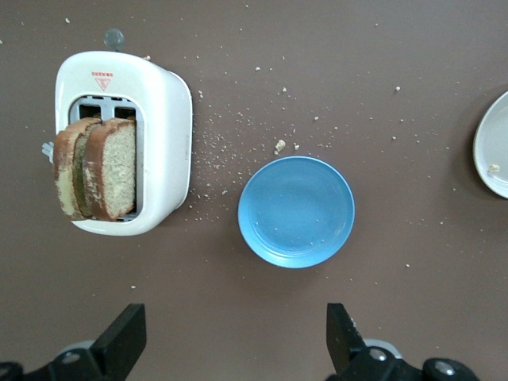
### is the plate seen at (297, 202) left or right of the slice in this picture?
right

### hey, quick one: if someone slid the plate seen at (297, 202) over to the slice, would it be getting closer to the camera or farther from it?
closer

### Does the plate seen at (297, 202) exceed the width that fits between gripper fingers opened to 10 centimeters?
yes

